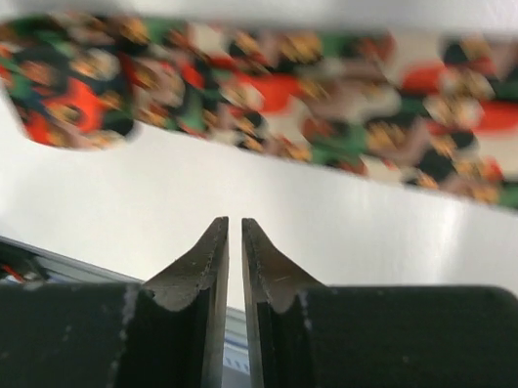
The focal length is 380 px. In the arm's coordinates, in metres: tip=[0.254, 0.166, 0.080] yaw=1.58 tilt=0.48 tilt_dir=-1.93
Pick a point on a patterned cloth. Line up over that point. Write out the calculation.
Patterned cloth: at (433, 111)
Spot straight below the gripper: (276, 134)
Gap right in the image ≈ 0.066 m
Gap up in the image ≈ 0.028 m
Image right, in the arm's axes = (cos(yaw), sin(yaw)) = (cos(1.58), sin(1.58)) = (-0.009, 1.000)
Image up, in the arm's axes = (-sin(yaw), cos(yaw)) = (-1.000, -0.009)
Move = gap right × image right + gap up × image up = 0.066 × (-0.009, 1.000) + 0.028 × (-1.000, -0.009) = (-0.029, 0.066) m
New position = tip + move = (0.254, 0.166) + (-0.029, 0.066) = (0.225, 0.232) m
Distance to move = √((-0.029)² + 0.066²) = 0.072 m
Lined up to begin with (within 0.02 m)? 0.072 ≥ 0.02, so no
